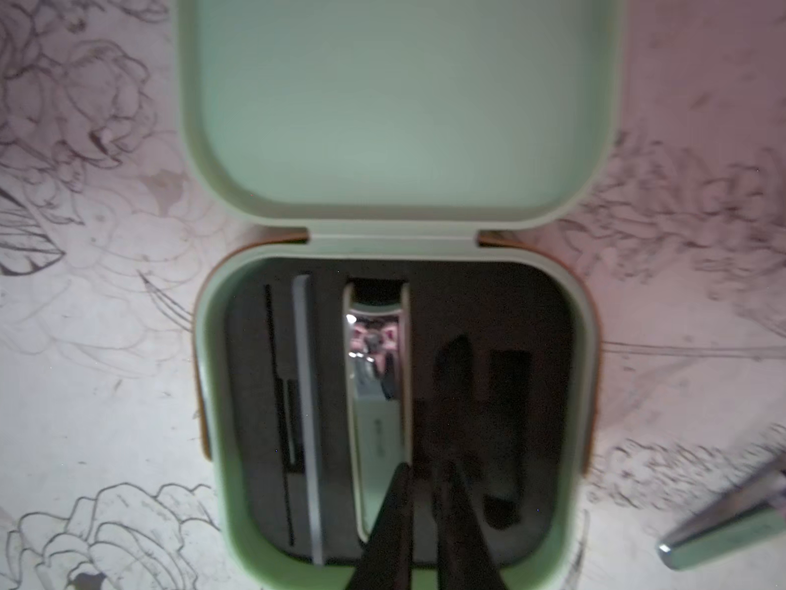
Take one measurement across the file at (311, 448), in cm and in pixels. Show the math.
Real size ≈ 8.9 cm
Edge pixels: (300, 275), (319, 565)
Size in pixels = √((319 − 300)² + (565 − 275)²) = 291 px
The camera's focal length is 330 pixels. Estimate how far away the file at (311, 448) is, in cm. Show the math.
Depth = focal length × real size / size in pixels = 330 × 8.9 / 291 = 10.1 cm
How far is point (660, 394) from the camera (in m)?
0.111
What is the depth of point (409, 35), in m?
0.088
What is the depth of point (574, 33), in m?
0.089
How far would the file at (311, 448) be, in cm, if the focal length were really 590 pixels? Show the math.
Depth = focal length × real size / size in pixels = 590 × 8.9 / 291 = 18.0 cm
